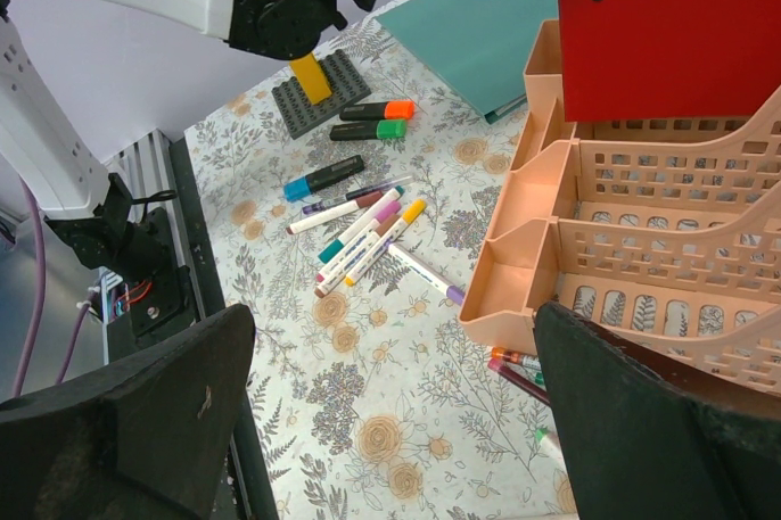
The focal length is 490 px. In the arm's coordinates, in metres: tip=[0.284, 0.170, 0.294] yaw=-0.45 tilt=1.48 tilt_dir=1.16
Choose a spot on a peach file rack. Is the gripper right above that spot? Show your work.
Peach file rack: pixel (705, 283)
Where the gripper would land: (526, 477)
Gap right in the image ≈ 0.159 m
Gap up in the image ≈ 0.126 m
Image right, in the arm's axes = (cos(yaw), sin(yaw)) = (cos(-0.45), sin(-0.45)) = (0.900, -0.435)
Image up, in the arm's axes = (-sin(yaw), cos(yaw)) = (0.435, 0.900)
Move = gap right × image right + gap up × image up = 0.159 × (0.900, -0.435) + 0.126 × (0.435, 0.900) = (0.198, 0.044) m
New position = tip + move = (0.284, 0.170) + (0.198, 0.044) = (0.482, 0.214) m
Distance to move = √(0.198² + 0.044²) = 0.203 m
Lined up (within 0.02 m)? 0.203 ≥ 0.02, so no
